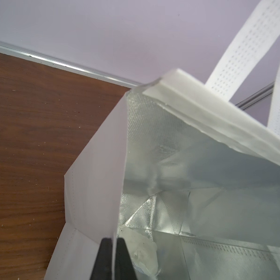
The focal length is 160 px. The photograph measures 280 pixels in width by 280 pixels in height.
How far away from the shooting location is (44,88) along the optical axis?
14.20 inches

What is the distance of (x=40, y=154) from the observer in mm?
294

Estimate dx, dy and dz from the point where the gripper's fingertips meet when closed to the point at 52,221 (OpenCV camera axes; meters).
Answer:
(-0.146, 0.087, 0.171)

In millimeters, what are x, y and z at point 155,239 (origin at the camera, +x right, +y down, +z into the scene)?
(30, 200, 337)

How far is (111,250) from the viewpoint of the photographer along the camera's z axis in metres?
0.077

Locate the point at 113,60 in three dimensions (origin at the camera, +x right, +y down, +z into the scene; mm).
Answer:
(-84, -223, 479)

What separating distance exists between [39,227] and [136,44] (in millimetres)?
474

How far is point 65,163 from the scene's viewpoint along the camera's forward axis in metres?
0.317

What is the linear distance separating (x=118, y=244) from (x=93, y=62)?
487 mm

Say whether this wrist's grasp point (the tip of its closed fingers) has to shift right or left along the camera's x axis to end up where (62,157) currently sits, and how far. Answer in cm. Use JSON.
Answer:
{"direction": "left", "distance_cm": 15.4}

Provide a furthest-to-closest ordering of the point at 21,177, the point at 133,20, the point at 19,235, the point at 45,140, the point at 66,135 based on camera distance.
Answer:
the point at 133,20 > the point at 66,135 > the point at 45,140 > the point at 21,177 > the point at 19,235

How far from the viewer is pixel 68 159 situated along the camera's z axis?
0.324m

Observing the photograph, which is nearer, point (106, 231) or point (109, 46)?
point (106, 231)

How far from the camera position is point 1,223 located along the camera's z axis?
219 mm

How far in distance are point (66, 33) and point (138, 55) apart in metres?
0.205

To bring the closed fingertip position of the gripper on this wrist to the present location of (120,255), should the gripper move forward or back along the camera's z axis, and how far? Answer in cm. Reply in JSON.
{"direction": "back", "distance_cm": 1.9}

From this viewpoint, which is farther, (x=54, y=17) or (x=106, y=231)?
(x=54, y=17)

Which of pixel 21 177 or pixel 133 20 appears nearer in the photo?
pixel 21 177

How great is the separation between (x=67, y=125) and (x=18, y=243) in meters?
0.236

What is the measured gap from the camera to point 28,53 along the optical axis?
372 millimetres

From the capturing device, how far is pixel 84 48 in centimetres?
42.4

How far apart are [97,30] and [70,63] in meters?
0.115

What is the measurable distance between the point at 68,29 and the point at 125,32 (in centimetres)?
14.5

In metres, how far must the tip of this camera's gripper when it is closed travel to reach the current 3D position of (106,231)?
0.011

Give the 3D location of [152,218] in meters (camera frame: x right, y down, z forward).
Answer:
(0.025, 0.163, 0.349)

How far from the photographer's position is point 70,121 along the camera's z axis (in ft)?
1.193

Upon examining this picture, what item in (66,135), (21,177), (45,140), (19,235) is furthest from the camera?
(66,135)
